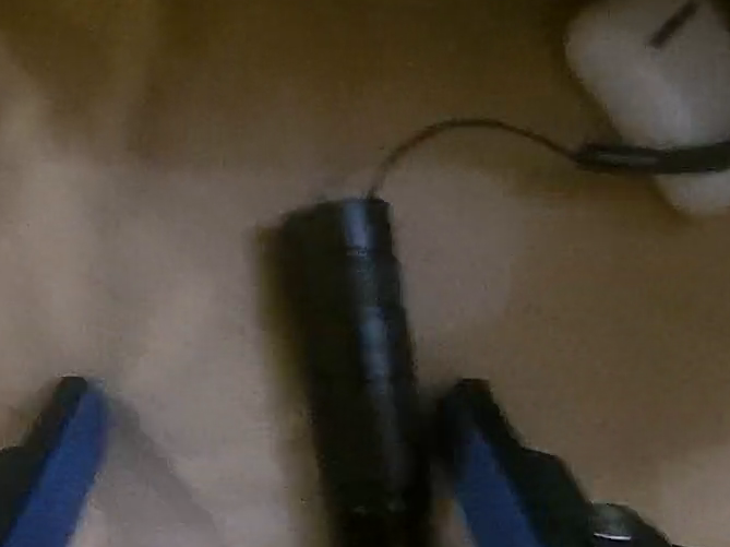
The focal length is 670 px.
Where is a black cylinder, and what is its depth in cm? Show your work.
Pixel: (336, 249)
Edges: (314, 448), (428, 429)
Size in pixels = sqrt((428 - 314)^2 + (448 - 429)^2) = 116 px
Actual size: about 1.9 cm
Depth = focal length * actual size / size in pixels = 670 * 1.9 / 116 = 11.0 cm
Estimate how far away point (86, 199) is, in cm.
11.5
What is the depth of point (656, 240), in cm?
12.4
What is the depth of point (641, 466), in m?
0.118
